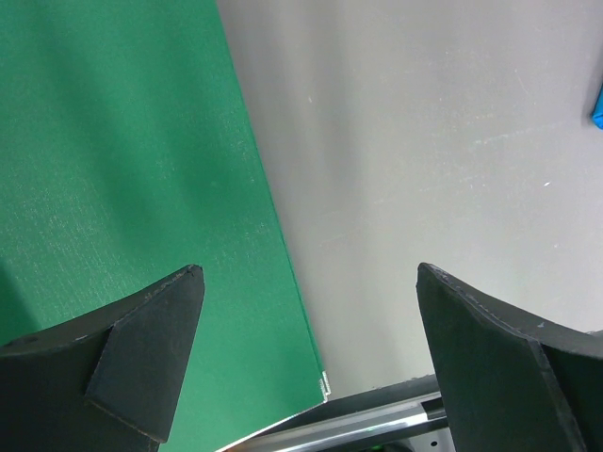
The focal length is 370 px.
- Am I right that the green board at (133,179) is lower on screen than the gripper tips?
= no
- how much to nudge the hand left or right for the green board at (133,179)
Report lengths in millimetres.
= left by 99
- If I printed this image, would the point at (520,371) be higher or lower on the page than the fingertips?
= lower
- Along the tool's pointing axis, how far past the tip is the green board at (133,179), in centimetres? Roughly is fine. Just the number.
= 7
